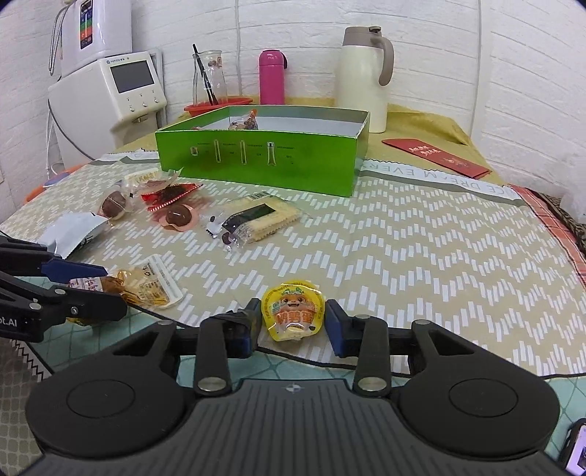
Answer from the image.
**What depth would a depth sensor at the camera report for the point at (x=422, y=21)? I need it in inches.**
18.5

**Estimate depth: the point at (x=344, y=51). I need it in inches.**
20.1

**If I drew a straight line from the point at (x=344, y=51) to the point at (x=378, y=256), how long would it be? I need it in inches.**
20.9

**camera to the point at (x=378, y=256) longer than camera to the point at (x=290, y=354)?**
yes

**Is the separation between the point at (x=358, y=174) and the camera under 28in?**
yes

